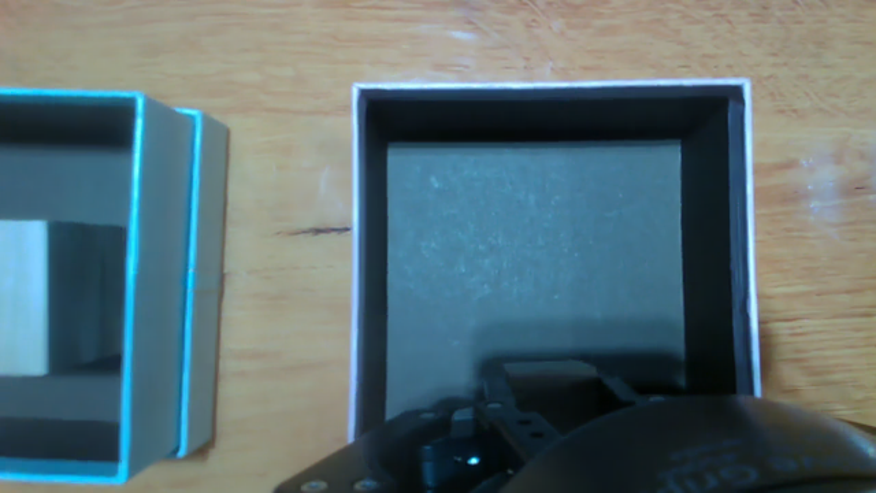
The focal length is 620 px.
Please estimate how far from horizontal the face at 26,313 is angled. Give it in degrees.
4
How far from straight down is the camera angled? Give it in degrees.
3
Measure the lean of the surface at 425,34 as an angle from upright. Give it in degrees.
90
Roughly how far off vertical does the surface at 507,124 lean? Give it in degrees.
3
